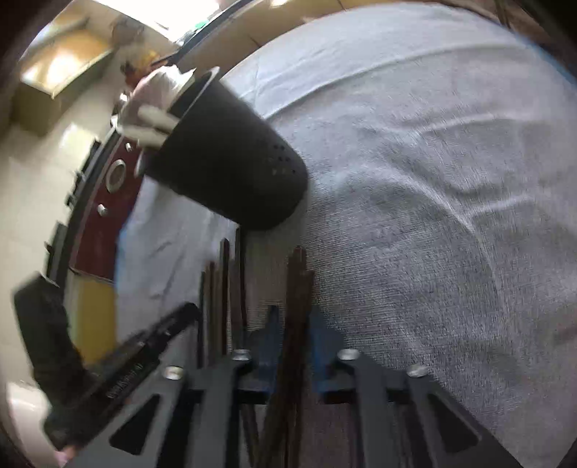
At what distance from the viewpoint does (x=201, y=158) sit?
3.80 inches

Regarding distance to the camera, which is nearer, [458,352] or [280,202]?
[458,352]

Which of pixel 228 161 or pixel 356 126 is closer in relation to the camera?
pixel 228 161

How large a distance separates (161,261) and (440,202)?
0.312m

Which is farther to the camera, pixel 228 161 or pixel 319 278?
pixel 319 278

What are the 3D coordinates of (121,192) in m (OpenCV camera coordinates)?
(-0.467, -0.128, 0.492)

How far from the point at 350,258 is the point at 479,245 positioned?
2.96 inches

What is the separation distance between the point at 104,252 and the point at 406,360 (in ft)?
1.975

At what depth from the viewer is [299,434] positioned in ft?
0.319

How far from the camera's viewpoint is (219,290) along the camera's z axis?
0.174m

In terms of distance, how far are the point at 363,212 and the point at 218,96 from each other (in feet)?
0.339

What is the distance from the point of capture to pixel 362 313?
0.362 ft

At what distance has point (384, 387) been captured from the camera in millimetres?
57

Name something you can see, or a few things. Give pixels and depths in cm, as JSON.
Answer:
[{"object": "holder", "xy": [230, 157], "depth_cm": 10.4}]

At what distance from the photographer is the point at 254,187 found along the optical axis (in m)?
0.124

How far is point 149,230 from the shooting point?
0.337 m

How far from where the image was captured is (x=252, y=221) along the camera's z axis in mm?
149

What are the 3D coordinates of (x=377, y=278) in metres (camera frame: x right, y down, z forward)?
(0.048, 0.024, 0.112)
